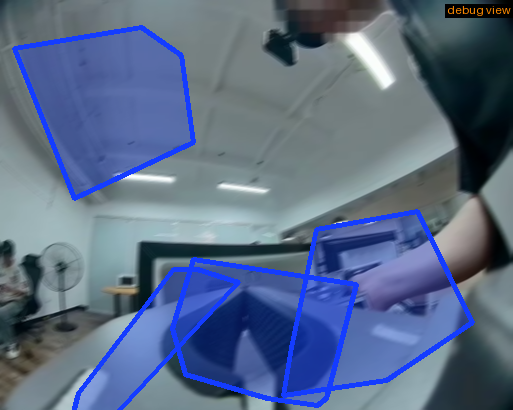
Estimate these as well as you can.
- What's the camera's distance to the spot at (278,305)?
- about 7.4 centimetres
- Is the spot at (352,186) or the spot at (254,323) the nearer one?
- the spot at (254,323)
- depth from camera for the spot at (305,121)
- about 303.5 centimetres
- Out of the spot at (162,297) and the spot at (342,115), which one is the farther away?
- the spot at (342,115)
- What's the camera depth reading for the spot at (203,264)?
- about 20.5 centimetres
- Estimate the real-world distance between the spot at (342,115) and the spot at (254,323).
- about 395.3 centimetres
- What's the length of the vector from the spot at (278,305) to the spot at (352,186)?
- about 426.0 centimetres
